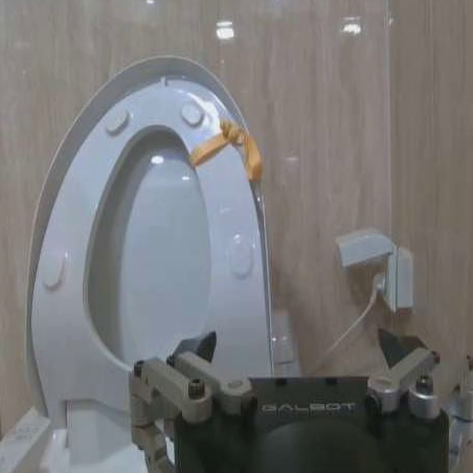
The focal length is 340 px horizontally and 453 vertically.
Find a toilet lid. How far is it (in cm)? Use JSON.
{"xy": [149, 257], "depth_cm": 55.7}
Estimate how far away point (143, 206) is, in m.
0.562
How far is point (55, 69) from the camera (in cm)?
79.9
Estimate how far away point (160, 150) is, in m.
0.558
